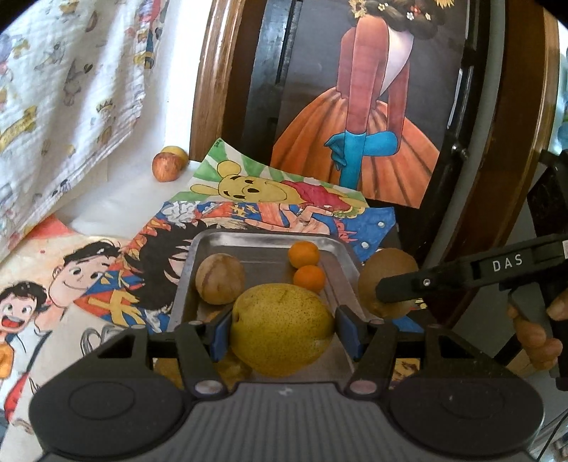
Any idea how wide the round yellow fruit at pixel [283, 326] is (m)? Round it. 0.05
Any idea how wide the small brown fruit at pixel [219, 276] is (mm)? 46
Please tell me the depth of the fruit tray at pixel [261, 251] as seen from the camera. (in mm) 335
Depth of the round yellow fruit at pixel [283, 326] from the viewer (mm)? 116
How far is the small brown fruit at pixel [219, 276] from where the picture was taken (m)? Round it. 0.23
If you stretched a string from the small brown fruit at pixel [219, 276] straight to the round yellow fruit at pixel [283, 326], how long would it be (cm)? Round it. 13
